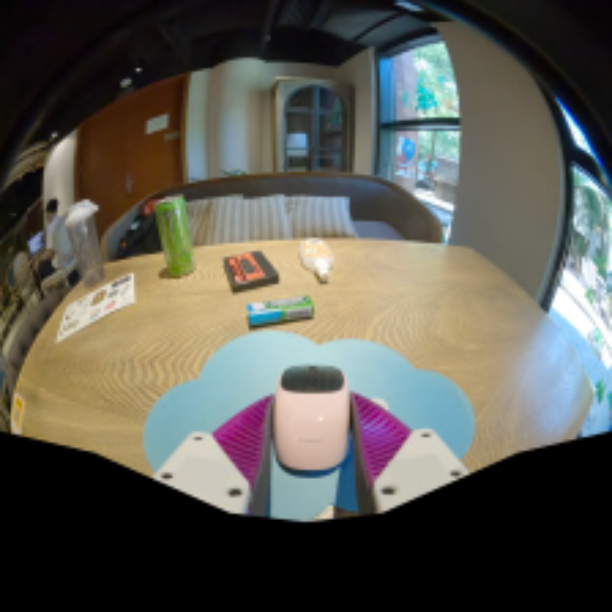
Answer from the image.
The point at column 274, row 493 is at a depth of 134 millimeters.
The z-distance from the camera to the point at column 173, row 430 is 171 millimeters.
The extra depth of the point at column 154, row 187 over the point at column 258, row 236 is 1130 millimeters.
